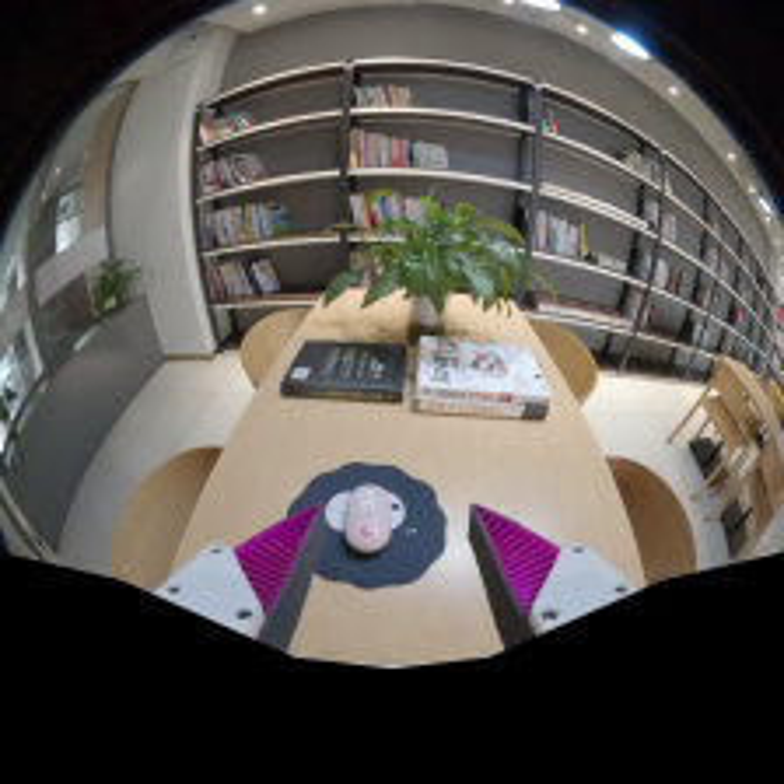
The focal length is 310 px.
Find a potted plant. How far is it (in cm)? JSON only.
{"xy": [425, 278], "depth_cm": 55.6}
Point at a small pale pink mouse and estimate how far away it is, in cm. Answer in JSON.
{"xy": [369, 509], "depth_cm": 36.8}
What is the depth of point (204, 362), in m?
2.16
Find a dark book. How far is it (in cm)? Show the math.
Pixel: (323, 369)
Edges: (292, 368), (404, 373)
Apparent size = √((404 − 292)² + (373 − 368)²) = 112 px
True size ≈ 23.7 cm
Depth = focal length × true size / apparent size = 310 × 23.7 / 112 = 65.6 cm
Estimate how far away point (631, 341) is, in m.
1.88
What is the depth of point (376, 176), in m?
1.66
